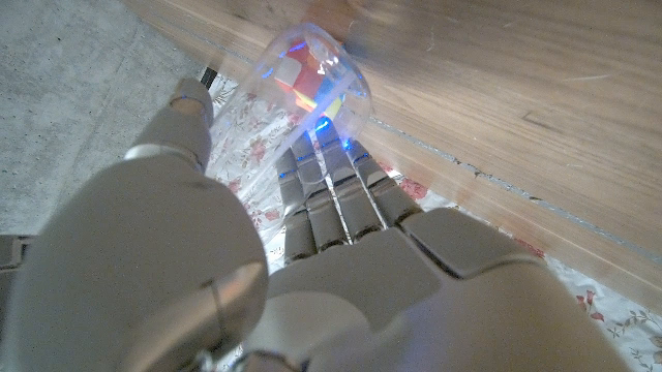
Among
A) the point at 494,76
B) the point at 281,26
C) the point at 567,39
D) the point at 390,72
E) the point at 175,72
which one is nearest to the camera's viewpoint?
the point at 567,39

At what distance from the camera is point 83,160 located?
69.6 centimetres

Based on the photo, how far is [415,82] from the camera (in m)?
0.181

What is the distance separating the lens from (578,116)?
0.409ft

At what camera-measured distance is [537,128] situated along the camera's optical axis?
0.151 meters

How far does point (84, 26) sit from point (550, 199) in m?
0.969

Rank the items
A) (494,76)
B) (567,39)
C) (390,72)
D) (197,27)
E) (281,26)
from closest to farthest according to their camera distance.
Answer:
(567,39) < (494,76) < (390,72) < (281,26) < (197,27)

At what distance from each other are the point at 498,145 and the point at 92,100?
3.089 feet

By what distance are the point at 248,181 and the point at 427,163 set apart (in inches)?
11.88

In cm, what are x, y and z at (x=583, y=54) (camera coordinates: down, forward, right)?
(-5.2, 9.6, 10.7)

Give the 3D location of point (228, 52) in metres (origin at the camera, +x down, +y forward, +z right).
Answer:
(-0.239, 0.431, -0.182)

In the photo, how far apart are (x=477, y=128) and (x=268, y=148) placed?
0.559ft

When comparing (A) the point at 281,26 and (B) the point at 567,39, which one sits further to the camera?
(A) the point at 281,26

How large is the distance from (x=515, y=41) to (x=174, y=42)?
88.0 centimetres

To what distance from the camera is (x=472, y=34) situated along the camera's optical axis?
0.117 metres

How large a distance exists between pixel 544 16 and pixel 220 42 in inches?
17.65

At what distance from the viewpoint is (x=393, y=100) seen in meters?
0.232

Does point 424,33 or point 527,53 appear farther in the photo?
point 424,33

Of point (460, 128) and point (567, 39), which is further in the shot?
point (460, 128)

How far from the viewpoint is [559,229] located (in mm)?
292

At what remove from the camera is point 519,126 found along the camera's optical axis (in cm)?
15.9

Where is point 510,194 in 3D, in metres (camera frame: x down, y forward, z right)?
(0.004, 0.280, 0.223)

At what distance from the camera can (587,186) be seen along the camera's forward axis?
0.583 feet
